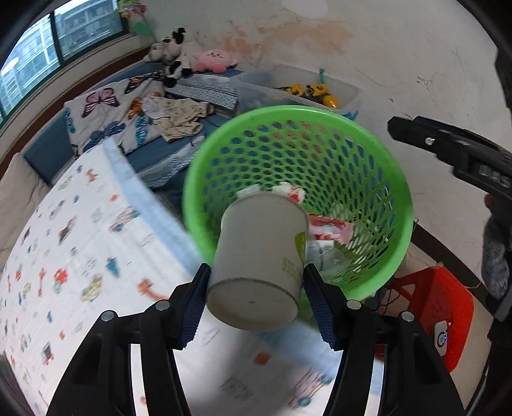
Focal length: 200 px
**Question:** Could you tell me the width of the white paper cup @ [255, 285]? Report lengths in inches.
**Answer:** 1.9 in

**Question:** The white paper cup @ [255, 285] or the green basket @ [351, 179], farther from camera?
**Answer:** the green basket

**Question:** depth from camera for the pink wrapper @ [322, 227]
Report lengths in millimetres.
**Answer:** 282 mm

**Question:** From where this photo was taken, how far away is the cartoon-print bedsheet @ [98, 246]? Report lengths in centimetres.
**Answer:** 20.0 cm

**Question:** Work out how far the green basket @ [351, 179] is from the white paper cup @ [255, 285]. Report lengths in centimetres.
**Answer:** 27.7 cm

